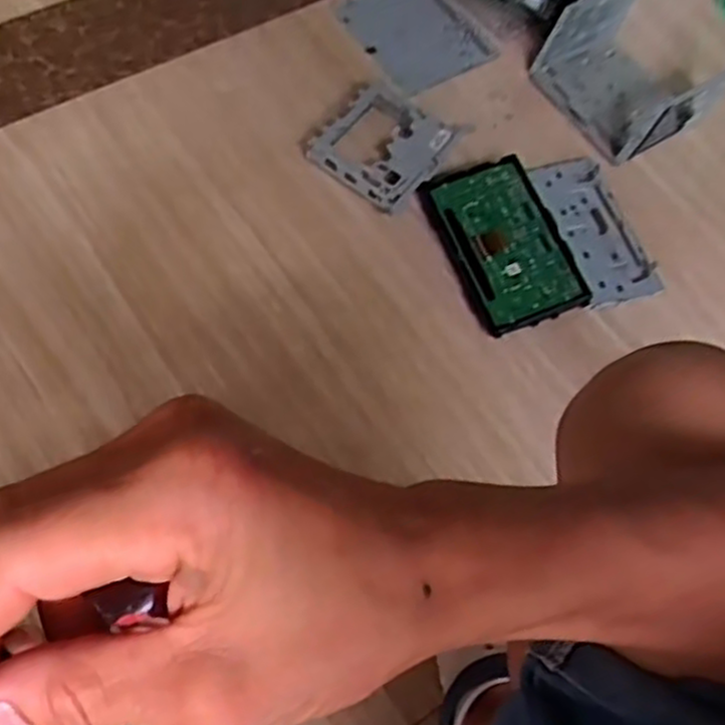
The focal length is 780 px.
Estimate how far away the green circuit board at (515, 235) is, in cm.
85.6
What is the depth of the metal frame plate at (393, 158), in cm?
89.2
